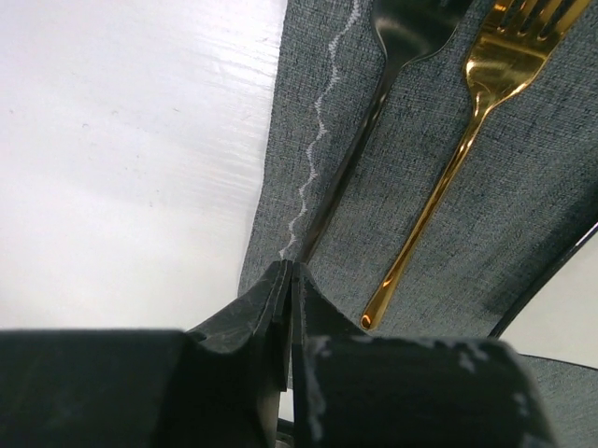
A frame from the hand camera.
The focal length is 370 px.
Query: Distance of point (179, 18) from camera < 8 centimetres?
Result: Nope
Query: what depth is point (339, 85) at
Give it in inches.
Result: Approximately 5.3 inches
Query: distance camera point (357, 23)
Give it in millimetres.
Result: Approximately 120 millimetres
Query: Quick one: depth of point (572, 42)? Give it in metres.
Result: Approximately 0.111 metres
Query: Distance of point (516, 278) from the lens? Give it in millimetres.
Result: Approximately 179 millimetres
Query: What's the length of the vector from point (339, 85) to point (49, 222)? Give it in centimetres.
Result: Approximately 21.0 centimetres
